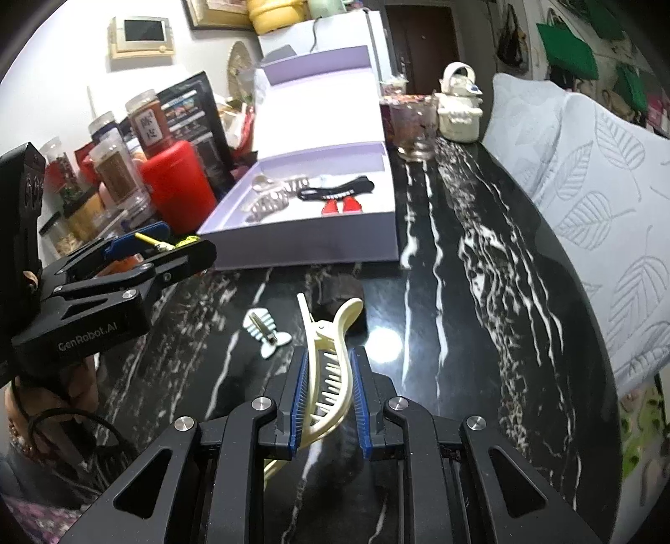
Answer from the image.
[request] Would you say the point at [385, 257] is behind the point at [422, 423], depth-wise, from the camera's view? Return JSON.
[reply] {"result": true}
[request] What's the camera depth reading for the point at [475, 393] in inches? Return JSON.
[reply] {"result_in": 6}
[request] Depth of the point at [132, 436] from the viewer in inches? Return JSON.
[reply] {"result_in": 7}
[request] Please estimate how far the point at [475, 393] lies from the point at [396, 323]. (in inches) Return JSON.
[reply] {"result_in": 3}
